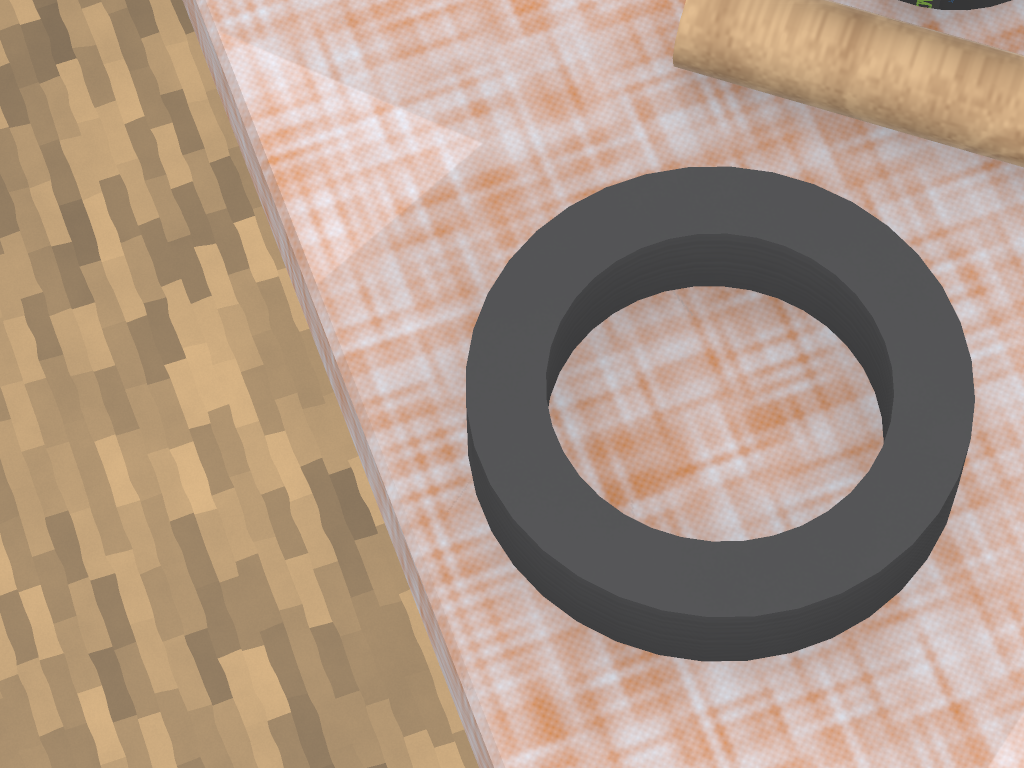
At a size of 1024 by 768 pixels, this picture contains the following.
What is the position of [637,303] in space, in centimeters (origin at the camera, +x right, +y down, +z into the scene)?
(2.9, -1.8, 75.1)

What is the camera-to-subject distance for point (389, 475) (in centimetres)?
73.1

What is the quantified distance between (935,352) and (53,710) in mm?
800

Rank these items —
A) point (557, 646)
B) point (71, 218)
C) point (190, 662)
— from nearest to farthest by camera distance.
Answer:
point (557, 646), point (190, 662), point (71, 218)

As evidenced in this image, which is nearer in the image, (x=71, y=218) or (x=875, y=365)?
(x=875, y=365)

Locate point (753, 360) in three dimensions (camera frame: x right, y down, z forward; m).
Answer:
(0.055, -0.005, 0.744)

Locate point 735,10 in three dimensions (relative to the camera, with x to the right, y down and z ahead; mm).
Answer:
(52, -87, 758)

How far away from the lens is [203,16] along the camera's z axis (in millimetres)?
790

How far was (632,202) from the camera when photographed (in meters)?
0.735

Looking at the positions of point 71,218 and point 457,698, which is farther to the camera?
point 71,218

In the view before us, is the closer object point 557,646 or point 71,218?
point 557,646

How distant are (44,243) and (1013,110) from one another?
0.876 meters

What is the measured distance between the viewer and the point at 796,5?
0.758 meters

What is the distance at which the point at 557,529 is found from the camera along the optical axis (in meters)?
0.698

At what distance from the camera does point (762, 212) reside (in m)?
0.734

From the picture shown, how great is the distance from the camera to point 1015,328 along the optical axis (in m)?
0.747

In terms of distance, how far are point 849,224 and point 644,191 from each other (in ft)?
0.153

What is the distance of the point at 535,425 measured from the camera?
709 mm

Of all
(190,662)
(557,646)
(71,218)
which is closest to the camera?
(557,646)

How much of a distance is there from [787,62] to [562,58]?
58mm

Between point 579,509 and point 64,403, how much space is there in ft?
2.773

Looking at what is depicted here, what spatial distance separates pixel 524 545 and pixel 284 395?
820 mm

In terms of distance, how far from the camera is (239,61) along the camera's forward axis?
2.566 ft
